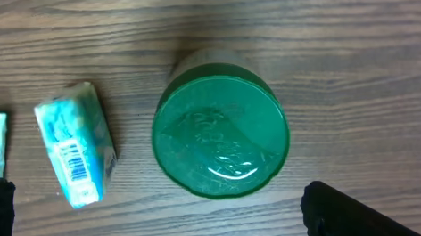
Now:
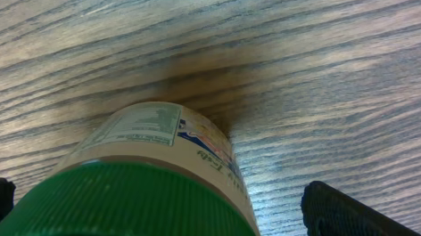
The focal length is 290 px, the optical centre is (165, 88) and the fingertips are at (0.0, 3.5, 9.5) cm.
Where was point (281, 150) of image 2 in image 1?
[286, 92]
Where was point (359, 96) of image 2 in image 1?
[338, 70]
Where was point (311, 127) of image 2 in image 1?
[307, 82]
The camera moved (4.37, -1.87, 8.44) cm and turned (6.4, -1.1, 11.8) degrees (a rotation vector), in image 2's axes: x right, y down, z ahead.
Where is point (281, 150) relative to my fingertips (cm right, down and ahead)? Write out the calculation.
In image 1: (286, 92)
Lens distortion: small
With the camera's turn undone = (286, 92) rotated by (-6.4, 1.1, -11.8) degrees = (295, 99)
Parallax in y = 99 - 150 = -51 px
Pixels from centre = 99 - 88 = 11 px
Depth = (focal length · move down - pixels from centre · move ahead) / parallax = (290 · (-1.87) - 11 · 8.44) / (-51) = (-542.3 - 92.84) / (-51) = -635.14 / (-51) = 12.5 cm
Right of the camera = (x - centre x) · depth / focal length = (281 - 165) · 12.5 / 290 = 5.0 cm
Down from the camera = (y - centre y) · depth / focal length = (150 - 88) · 12.5 / 290 = 2.7 cm
Offset = (right, down, depth) - fingertips = (5.0, 2.7, 12.5) - (0.0, 3.5, 9.5) = (5.0, -0.8, 3.0) cm
Between the fingers? no
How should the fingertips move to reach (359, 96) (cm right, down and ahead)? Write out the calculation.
In image 1: (338, 70)
Lens distortion: small
With the camera's turn undone = (338, 70) rotated by (-6.4, 1.1, -11.8) degrees = (340, 66)
Parallax in y = 66 - 96 = -30 px
Pixels from centre = 66 - 88 = -22 px
Depth = (focal length · move down - pixels from centre · move ahead) / parallax = (290 · (-1.87) - (-22) · 8.44) / (-30) = (-542.3 - (-185.68)) / (-30) = -356.62 / (-30) = 11.9 cm
Right of the camera = (x - centre x) · depth / focal length = (359 - 165) · 11.9 / 290 = 8.0 cm
Down from the camera = (y - centre y) · depth / focal length = (96 - 88) · 11.9 / 290 = 0.3 cm
Offset = (right, down, depth) - fingertips = (8.0, 0.3, 11.9) - (0.0, 3.5, 9.5) = (8.0, -3.2, 2.4) cm
Between the fingers? no
